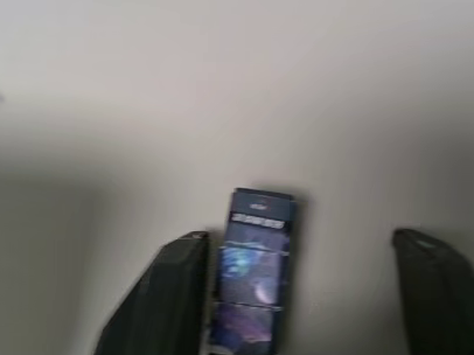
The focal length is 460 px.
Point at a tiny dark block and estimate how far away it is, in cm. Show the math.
Location: (251, 277)
Endpoints: (218, 273), (289, 282)
Apparent span = sqrt((289 - 218)^2 + (282 - 273)^2) = 72 px
Physical span: about 1.8 cm
Distance from the camera = focal length * physical span / apparent span = 460 * 1.8 / 72 = 11.5 cm
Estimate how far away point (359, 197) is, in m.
0.121
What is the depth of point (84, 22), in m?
0.138
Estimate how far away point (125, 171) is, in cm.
12.9
